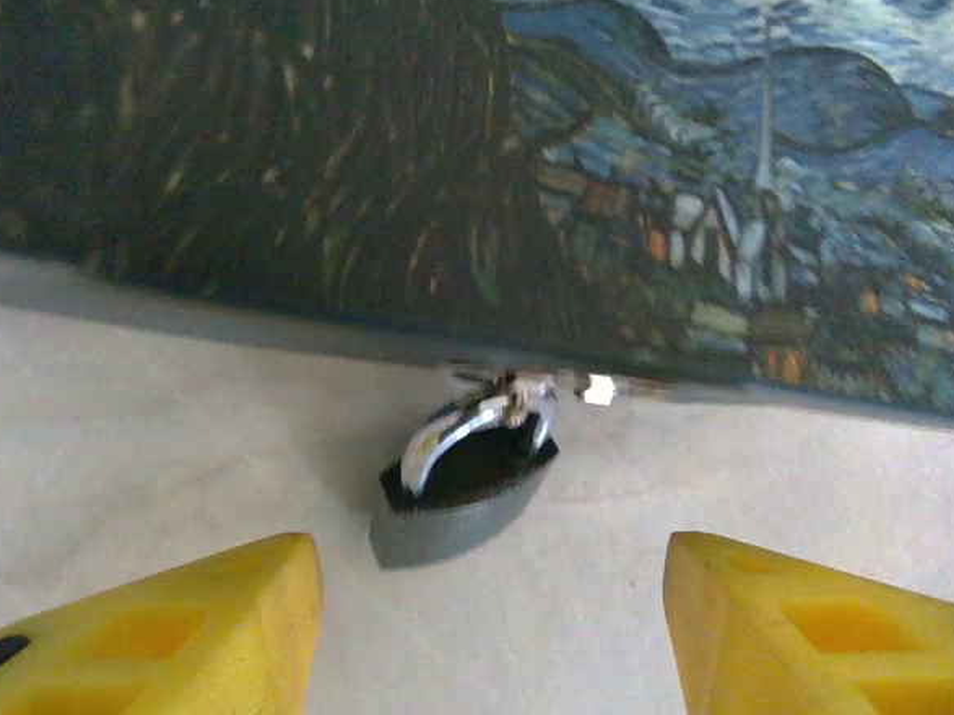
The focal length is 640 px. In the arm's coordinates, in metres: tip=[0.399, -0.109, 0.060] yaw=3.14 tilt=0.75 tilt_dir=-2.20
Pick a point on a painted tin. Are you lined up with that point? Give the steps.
Painted tin: pixel (626, 147)
Spot straight below the gripper: (441, 546)
Gap right in the image ~ -0.004 m
Gap up in the image ~ 0.050 m
Image right, in the arm's axes = (cos(yaw), sin(yaw)) = (cos(3.14), sin(3.14)) = (-1.000, 0.002)
Image up, in the arm's axes = (-sin(yaw), cos(yaw)) = (-0.002, -1.000)
Move = gap right * image right + gap up * image up = -0.004 * (-1.000, 0.002) + 0.050 * (-0.002, -1.000) = (0.004, -0.050) m
Goal = tip + move = (0.399, -0.109) + (0.004, -0.050) = (0.403, -0.159) m
Length of the move = sqrt(0.004**2 + (-0.050)**2) = 0.050 m
Lined up (within 0.02 m)? 0.050 >= 0.02, so no
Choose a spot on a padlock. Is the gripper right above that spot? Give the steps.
Padlock: pixel (463, 488)
Spot straight below the gripper: (441, 546)
Gap right in the image ~ 0.001 m
Gap up in the image ~ 0.010 m
Image right, in the arm's axes = (cos(yaw), sin(yaw)) = (cos(3.14), sin(3.14)) = (-1.000, 0.002)
Image up, in the arm's axes = (-sin(yaw), cos(yaw)) = (-0.002, -1.000)
Move = gap right * image right + gap up * image up = 0.001 * (-1.000, 0.002) + 0.010 * (-0.002, -1.000) = (-0.001, -0.010) m
Goal = tip + move = (0.399, -0.109) + (-0.001, -0.010) = (0.398, -0.119) m
Length of the move = sqrt((-0.001)**2 + (-0.010)**2) = 0.010 m
Lined up (within 0.02 m)? 0.010 < 0.02, so yes
